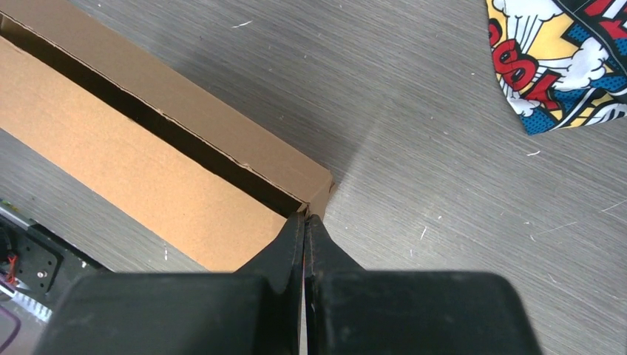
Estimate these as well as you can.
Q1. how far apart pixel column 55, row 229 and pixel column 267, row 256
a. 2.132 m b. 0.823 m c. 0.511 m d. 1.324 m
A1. c

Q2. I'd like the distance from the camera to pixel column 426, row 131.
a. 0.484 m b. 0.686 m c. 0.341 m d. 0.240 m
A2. c

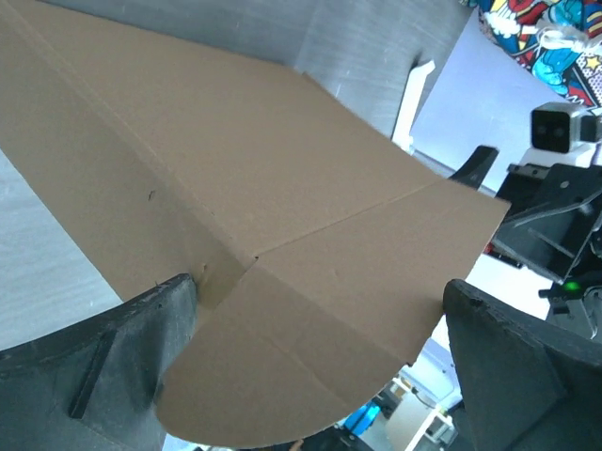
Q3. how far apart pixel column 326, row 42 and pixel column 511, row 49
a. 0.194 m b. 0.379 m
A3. b

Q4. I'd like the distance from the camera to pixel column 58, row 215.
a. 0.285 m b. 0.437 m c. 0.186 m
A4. c

